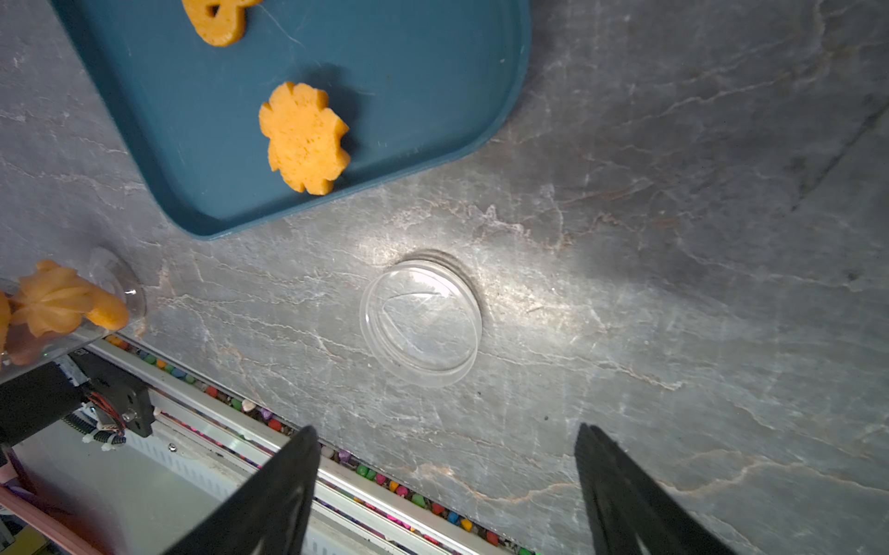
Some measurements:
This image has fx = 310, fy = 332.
Query: How far off are the gripper fingertips from the lid? Give it in cm. Round it. Leave out the unit.
Result: 8
Query: With 5 centimetres more along my pointing direction, would I still be short of the blue tray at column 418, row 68?
Result: Yes.
Query: Where does the blue tray lie vertically with respect to the gripper's line of approach, according to the wrist camera? Give it in cm. Round it. Leave out the unit. Use signs: + is up.
Result: +10
Query: Must the jaws be moved left so they line up with the blue tray?
Result: Yes.
